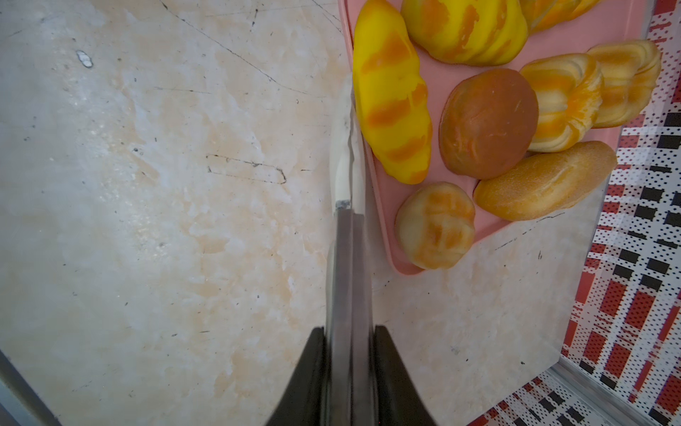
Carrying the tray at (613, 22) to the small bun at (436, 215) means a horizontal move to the left in the frame.
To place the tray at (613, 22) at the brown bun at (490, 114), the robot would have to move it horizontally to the left in the image.
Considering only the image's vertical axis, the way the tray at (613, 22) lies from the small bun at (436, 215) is up.
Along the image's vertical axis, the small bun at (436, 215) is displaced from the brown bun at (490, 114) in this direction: down.
